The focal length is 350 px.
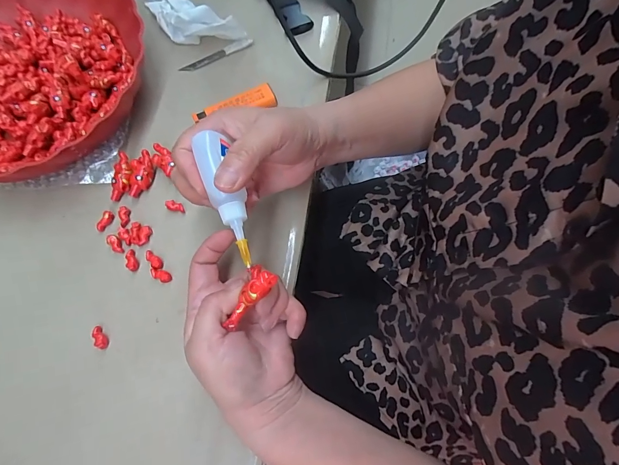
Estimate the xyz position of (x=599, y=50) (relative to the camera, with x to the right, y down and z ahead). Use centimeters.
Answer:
(15.3, -9.6, 18.3)

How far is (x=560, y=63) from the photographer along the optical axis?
0.661 ft

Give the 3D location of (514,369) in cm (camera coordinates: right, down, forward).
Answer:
(11.1, 7.4, 18.9)

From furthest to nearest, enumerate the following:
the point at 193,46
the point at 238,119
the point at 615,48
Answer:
the point at 193,46 > the point at 238,119 > the point at 615,48

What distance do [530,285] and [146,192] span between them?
1.003 feet

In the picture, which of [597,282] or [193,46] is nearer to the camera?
[597,282]

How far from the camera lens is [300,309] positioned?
25.5 cm

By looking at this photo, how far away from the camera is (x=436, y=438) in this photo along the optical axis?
1.209ft

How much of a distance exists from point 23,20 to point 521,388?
1.788 feet

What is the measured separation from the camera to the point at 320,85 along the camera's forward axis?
36.9cm

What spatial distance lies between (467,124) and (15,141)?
0.389 m

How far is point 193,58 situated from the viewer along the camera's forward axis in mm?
374

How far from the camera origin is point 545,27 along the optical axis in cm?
20.9

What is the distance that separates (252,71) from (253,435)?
0.338 m

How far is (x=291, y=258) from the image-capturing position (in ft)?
1.016

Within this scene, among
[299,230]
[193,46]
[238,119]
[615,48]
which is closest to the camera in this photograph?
[615,48]

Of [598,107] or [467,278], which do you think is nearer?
[598,107]

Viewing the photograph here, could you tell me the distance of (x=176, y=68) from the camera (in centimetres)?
37.5

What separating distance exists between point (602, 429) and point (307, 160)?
0.227m

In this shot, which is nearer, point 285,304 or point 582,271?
point 582,271

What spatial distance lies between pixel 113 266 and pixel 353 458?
24.0 centimetres

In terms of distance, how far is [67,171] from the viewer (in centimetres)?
31.6

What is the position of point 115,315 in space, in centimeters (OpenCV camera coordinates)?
(-15.9, 6.8, 28.7)
